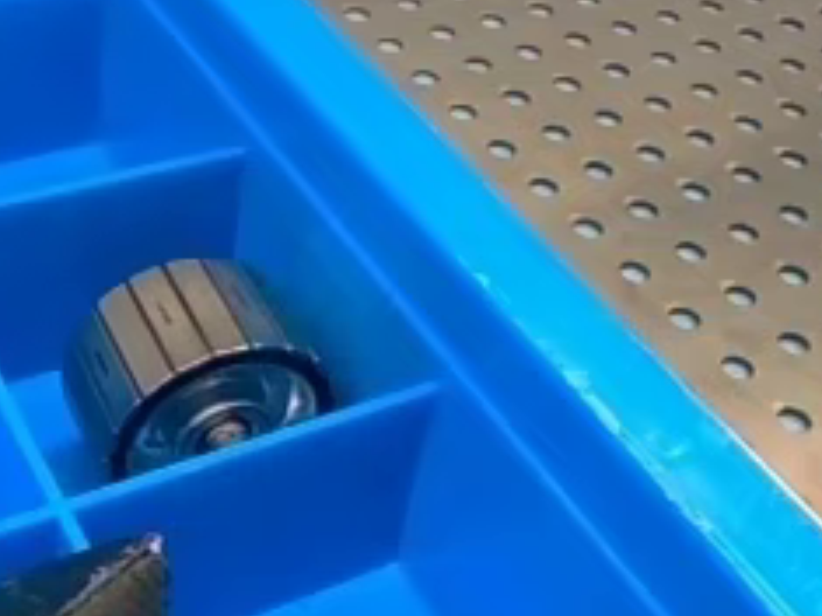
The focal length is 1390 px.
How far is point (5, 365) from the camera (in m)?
0.216
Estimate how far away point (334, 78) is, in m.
0.203
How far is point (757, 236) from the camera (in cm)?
28.6
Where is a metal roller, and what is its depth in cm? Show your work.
Pixel: (183, 369)
Edge pixels: (68, 398), (284, 326)
Span in the image = sqrt((284 - 68)^2 + (398 - 326)^2) = 228 px
Physical span ≈ 3.3 cm
Distance = focal length * physical span / span in the image = 1390 * 3.3 / 228 = 20.1 cm
